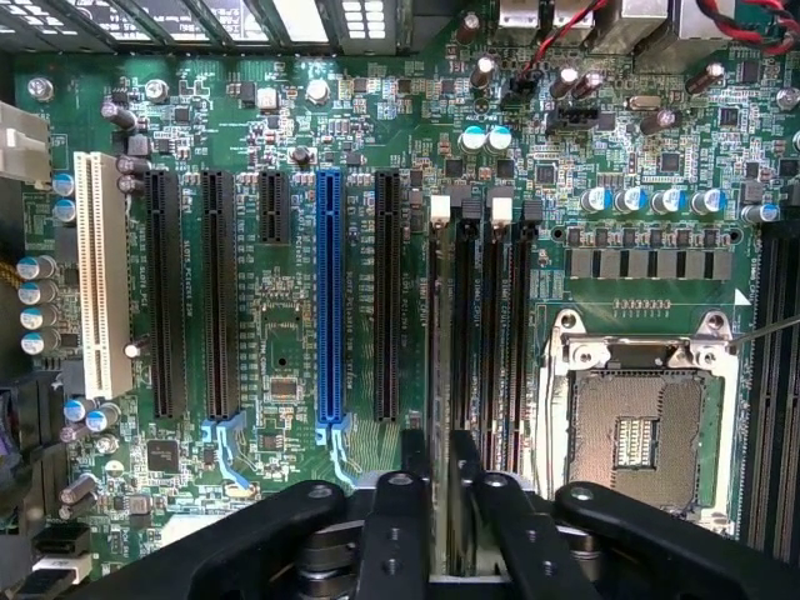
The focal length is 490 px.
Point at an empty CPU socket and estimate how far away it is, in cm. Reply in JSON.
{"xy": [639, 439], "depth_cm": 18.9}
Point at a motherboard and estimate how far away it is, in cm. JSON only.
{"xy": [289, 363], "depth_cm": 18.9}
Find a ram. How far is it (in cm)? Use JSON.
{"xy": [439, 374], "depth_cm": 18.6}
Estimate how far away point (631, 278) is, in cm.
17.9
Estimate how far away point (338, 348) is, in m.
0.180
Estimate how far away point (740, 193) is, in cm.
18.2
